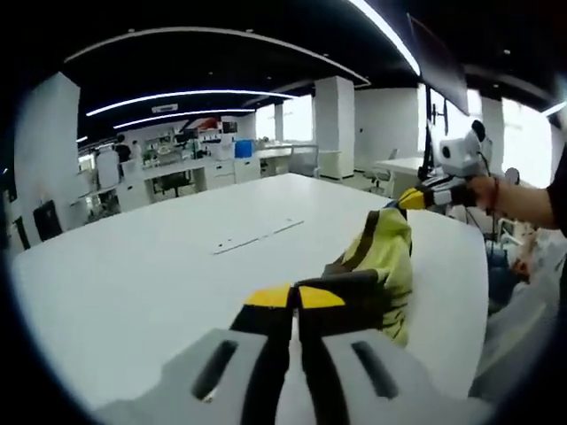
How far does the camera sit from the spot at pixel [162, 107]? 3698 mm
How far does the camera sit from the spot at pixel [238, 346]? 55 mm
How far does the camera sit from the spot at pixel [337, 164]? 3915 mm
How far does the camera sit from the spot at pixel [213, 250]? 438 mm
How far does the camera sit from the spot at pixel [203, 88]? 3563 mm
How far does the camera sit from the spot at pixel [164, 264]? 369 mm
